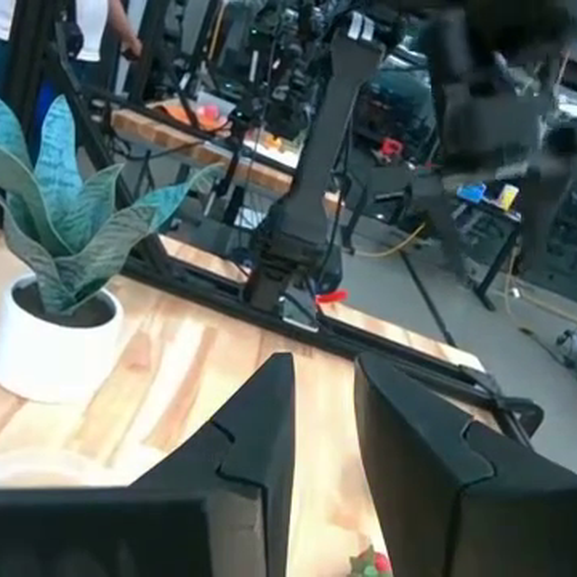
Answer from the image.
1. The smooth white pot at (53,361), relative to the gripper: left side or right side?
left
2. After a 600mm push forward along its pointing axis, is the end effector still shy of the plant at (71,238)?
no
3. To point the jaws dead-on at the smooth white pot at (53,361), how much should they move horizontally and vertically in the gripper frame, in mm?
left 197mm, down 146mm
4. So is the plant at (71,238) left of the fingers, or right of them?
left
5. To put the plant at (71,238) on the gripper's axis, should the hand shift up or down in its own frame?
down
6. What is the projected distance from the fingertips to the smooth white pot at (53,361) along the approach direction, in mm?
272mm
